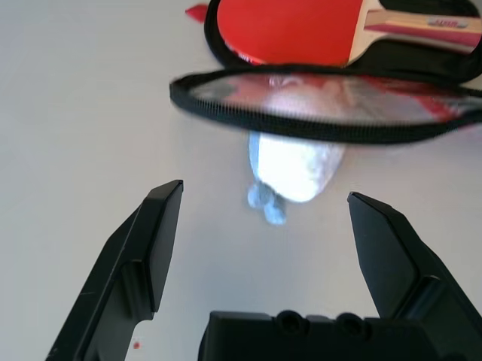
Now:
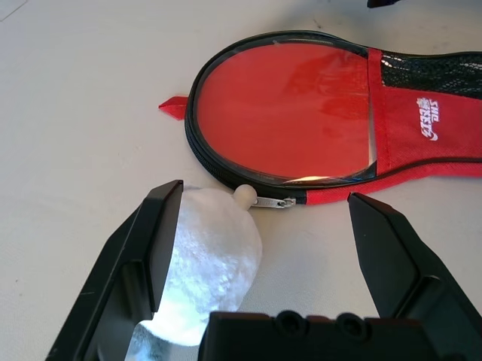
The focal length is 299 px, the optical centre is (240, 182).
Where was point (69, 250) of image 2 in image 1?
[101, 112]
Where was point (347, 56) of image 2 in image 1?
out of view
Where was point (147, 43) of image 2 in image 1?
out of view
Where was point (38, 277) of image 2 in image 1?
[79, 129]
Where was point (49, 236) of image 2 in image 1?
[86, 102]
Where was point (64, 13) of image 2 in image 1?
out of view
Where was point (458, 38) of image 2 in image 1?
out of view
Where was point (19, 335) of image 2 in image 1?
[67, 165]
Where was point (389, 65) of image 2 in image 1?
out of view
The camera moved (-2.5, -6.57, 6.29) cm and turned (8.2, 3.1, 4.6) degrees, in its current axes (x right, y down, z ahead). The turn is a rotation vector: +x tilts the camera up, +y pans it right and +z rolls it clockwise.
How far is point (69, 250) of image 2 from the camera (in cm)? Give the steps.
Same point in image 1: (101, 112)
Lens distortion: small
With the camera's turn undone = (101, 112) rotated by (-8.2, -3.1, -4.6) degrees = (80, 167)
Parallax in y = 167 - 250 = -83 px
Pixels from centre = 167 - 182 = -15 px
Depth = (focal length · move down - pixels from centre · move ahead) / parallax = (299 · (-6.57) - (-15) · 6.29) / (-83) = (-1964.43 - (-94.35)) / (-83) = -1870.08 / (-83) = 22.5 cm
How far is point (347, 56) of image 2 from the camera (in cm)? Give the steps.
Same point in image 1: out of view, so can't triangulate
Depth by eye ≈ 27.3 cm
